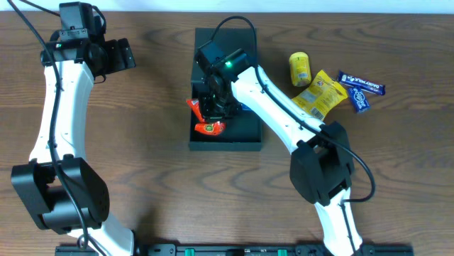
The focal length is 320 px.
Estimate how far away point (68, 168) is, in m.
0.424
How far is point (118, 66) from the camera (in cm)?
72.1
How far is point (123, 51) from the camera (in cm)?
73.5
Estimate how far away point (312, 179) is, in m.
0.500
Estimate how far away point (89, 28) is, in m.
0.610
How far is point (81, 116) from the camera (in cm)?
50.5
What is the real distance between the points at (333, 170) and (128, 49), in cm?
51.1
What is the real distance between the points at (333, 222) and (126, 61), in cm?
55.3
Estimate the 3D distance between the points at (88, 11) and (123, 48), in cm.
13.9
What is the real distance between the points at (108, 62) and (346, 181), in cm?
52.7
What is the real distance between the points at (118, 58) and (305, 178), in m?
0.480
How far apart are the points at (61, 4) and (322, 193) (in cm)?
55.8
